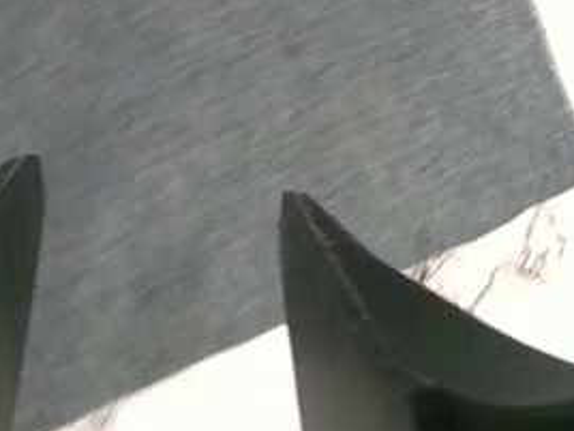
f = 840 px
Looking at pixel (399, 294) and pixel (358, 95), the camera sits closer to pixel (399, 294).
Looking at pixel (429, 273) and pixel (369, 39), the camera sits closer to pixel (369, 39).
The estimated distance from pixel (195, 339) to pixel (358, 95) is 7.9 centimeters.
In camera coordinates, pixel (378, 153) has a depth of 22.6 centimeters.
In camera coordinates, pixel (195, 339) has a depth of 23.3 centimeters.
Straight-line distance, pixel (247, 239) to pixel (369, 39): 6.1 centimeters.
